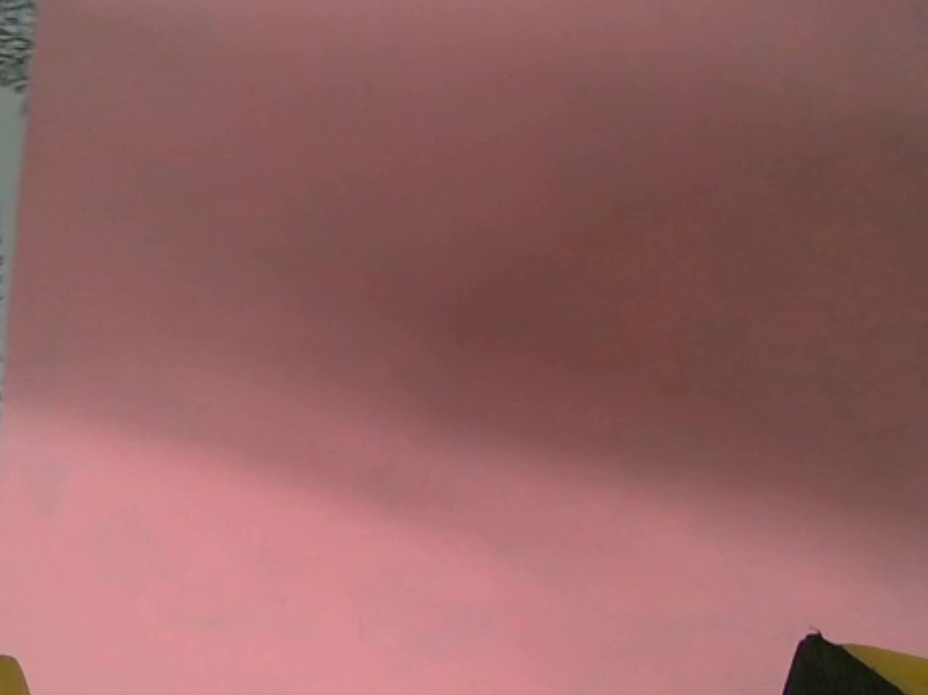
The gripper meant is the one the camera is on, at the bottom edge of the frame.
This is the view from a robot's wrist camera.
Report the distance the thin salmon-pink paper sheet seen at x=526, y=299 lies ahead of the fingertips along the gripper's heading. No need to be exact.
The thin salmon-pink paper sheet seen at x=526, y=299 is 7 cm ahead.
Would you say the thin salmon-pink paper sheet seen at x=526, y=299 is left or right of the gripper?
Hmm, right.
